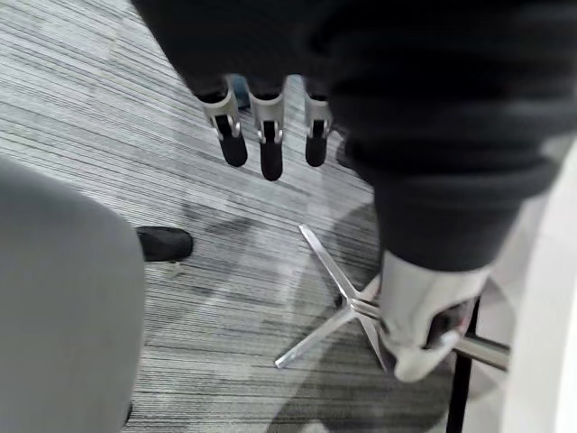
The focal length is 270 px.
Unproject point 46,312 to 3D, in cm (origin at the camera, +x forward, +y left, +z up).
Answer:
(12.3, 11.3, -4.0)

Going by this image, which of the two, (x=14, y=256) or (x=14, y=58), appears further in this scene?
(x=14, y=58)

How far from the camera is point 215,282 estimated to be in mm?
565

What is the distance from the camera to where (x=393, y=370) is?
7.9cm

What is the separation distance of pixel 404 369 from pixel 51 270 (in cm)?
15.4

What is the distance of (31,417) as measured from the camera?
4.48 inches

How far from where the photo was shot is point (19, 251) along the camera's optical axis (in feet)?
0.378

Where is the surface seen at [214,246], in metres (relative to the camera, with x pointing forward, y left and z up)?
(0.565, 0.170, -0.048)

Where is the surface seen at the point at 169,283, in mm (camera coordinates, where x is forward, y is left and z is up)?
(530, 245, -116)

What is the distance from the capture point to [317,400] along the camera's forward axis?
643 millimetres

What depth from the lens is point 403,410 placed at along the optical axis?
2.460 feet

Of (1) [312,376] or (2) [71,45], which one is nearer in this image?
(2) [71,45]

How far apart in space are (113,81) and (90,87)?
1.53 inches

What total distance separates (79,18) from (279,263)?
0.594m

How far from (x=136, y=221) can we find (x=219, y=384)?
36.7cm

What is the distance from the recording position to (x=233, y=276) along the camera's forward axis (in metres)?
0.580

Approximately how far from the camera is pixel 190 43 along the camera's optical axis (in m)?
0.062

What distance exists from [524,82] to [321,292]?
644 millimetres

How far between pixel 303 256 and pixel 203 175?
28.4 centimetres

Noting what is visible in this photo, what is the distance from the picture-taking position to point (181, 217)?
54.0 cm

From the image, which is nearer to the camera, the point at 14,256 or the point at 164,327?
the point at 14,256

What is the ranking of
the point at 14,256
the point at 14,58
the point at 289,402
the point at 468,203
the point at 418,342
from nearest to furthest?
1. the point at 468,203
2. the point at 418,342
3. the point at 14,256
4. the point at 14,58
5. the point at 289,402

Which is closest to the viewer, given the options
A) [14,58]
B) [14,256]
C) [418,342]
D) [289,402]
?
[418,342]
